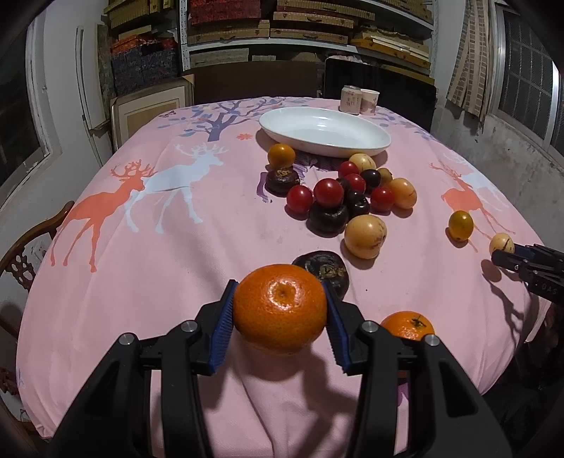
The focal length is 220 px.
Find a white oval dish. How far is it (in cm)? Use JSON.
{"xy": [324, 130], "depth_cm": 42.1}
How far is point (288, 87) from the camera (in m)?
1.23
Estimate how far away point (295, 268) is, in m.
0.11
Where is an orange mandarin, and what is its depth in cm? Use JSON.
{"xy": [280, 307], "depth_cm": 8.8}
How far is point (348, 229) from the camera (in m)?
0.18
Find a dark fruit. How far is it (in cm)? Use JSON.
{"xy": [322, 269], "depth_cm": 16.2}
